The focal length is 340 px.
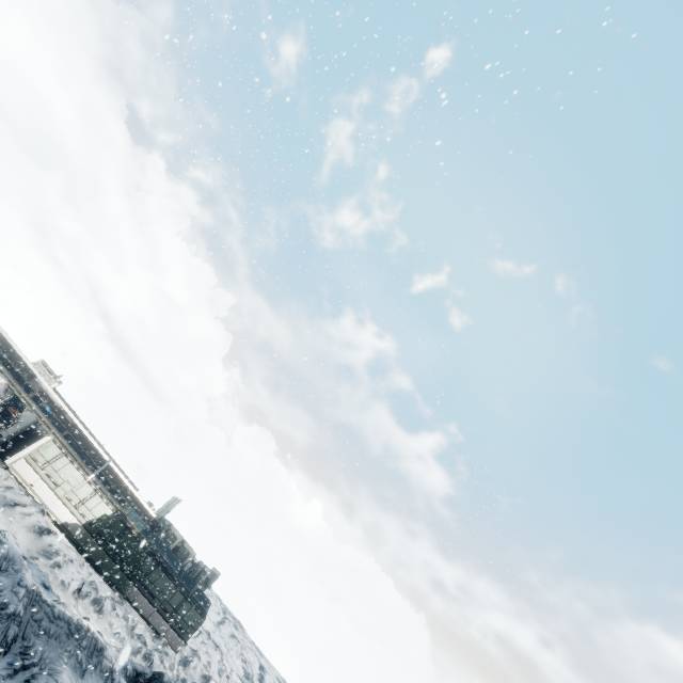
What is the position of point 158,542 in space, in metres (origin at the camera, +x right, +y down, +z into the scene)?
(-14.12, 15.52, 26.34)

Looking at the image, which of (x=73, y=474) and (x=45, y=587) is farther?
(x=73, y=474)

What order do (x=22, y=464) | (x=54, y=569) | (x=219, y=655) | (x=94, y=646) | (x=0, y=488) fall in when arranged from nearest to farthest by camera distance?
(x=94, y=646) < (x=54, y=569) < (x=0, y=488) < (x=22, y=464) < (x=219, y=655)

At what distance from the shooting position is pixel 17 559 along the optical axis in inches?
465

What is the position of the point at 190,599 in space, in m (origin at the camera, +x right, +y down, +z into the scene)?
(-11.88, 20.27, 26.86)

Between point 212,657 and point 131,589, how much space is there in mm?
15379

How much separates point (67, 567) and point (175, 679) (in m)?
10.9

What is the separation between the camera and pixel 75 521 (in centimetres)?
2386

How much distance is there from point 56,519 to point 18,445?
563 centimetres

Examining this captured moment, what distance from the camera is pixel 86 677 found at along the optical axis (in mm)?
11695

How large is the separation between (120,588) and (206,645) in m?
14.9

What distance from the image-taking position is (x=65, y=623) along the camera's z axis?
11.8m

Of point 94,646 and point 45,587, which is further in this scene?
point 45,587

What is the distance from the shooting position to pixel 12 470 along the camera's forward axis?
2269 cm

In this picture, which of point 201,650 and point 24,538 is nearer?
point 24,538

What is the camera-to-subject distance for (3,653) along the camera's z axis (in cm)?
961

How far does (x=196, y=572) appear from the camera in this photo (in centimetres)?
2928

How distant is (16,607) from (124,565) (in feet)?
57.6

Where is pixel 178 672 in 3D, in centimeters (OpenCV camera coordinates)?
(-1090, 2220, 2288)

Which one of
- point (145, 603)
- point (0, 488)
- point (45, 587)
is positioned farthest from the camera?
point (145, 603)

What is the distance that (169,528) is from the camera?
28547 mm

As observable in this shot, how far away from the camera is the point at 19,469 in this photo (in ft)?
75.1

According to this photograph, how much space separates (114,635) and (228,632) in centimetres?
3142
